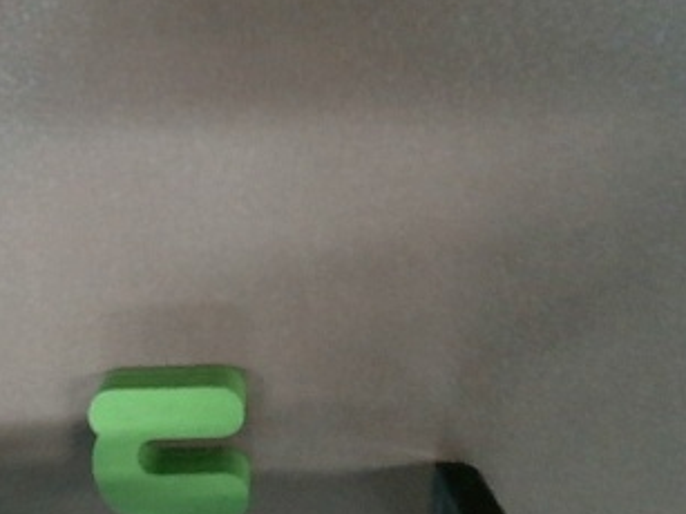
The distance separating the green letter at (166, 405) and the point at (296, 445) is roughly 2.4 cm.
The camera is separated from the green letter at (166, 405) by 13.3 cm.
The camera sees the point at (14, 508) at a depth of 14.4 cm.
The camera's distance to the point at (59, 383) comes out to 13.8 cm.
